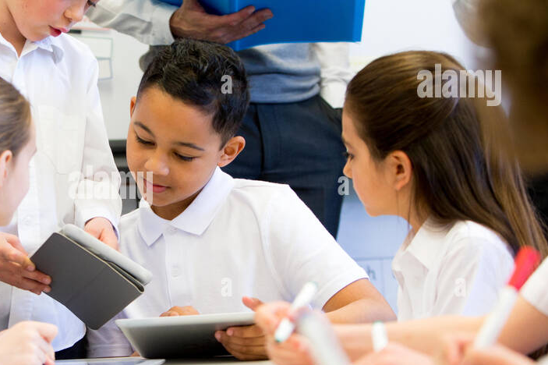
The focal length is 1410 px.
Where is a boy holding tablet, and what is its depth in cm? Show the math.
Pixel: (219, 210)
Edges: (150, 63), (265, 356)
Size in the image = sqrt((265 - 150)^2 + (356 - 63)^2) = 315 px
Actual size: about 58.8 cm
Depth = focal length * actual size / size in the image = 1410 * 58.8 / 315 = 263.2 cm
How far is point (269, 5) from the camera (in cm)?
262.9
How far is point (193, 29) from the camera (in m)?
2.732
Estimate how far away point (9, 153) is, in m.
2.192
